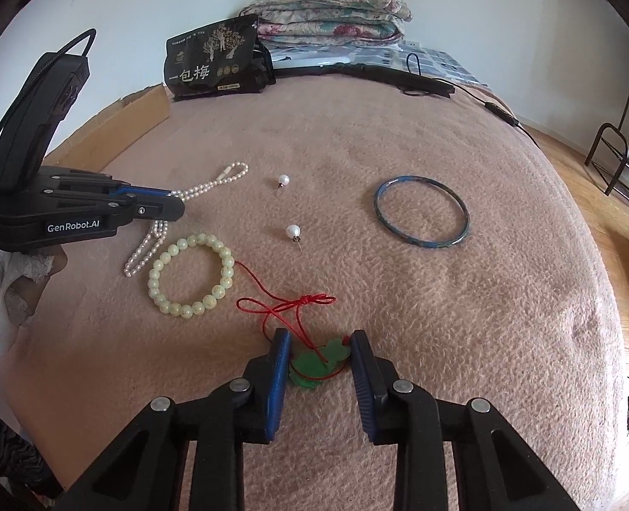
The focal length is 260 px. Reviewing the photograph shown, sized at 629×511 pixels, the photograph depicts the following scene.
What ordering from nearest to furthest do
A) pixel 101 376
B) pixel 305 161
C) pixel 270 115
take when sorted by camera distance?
pixel 101 376 < pixel 305 161 < pixel 270 115

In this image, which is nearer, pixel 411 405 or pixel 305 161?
pixel 411 405

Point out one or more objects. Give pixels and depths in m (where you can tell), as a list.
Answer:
- bangle [421,211]
- green pendant [314,361]: 0.115 m

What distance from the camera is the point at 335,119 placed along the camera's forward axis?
0.894ft

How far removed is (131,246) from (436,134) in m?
0.317

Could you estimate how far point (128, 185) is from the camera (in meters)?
0.161

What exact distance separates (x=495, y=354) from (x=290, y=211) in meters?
0.156

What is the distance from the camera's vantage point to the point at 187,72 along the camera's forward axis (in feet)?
1.244

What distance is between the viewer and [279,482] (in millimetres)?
81

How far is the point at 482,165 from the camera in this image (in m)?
0.211

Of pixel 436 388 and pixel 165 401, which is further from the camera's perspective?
pixel 436 388

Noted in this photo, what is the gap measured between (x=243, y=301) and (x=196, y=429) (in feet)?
0.278

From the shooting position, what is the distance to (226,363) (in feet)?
0.385

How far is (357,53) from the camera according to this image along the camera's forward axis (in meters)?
0.710

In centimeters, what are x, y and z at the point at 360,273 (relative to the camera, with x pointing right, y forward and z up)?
(2.5, 14.5, -1.0)

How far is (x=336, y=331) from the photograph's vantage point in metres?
0.125

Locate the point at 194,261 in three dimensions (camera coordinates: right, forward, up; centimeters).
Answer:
(-7.8, 15.8, -0.3)

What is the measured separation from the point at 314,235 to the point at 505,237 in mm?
139
